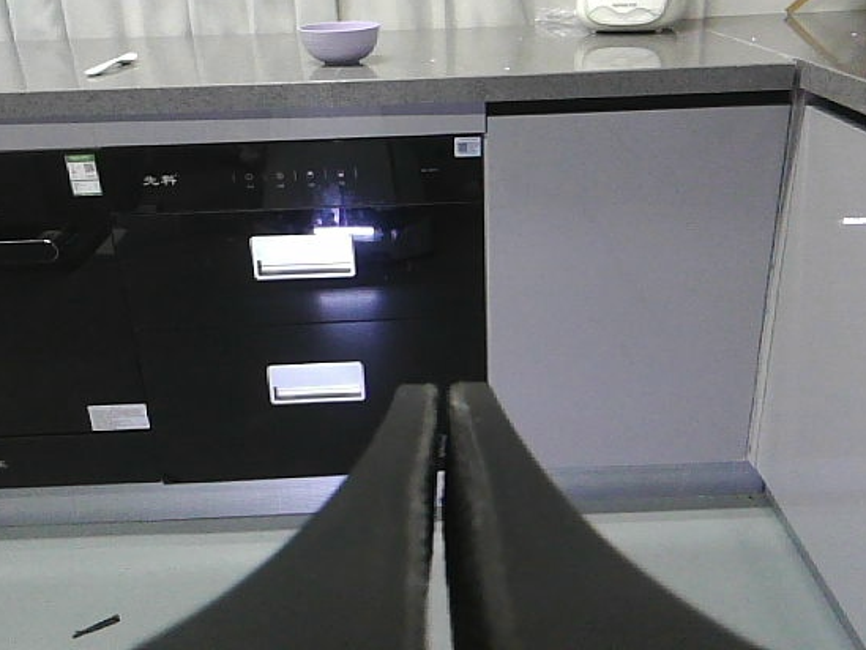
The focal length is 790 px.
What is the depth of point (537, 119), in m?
1.177
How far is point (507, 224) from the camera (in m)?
1.245
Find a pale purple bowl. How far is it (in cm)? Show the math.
Pixel: (339, 43)
Opposite edges: (302, 42), (376, 42)
Span in pixels = 376 − 302 = 74 px
Real span ≈ 11.7 cm
Distance = focal length × real span ÷ span in pixels = 790 × 11.7 ÷ 74 = 124.9 cm
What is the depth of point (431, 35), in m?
1.623
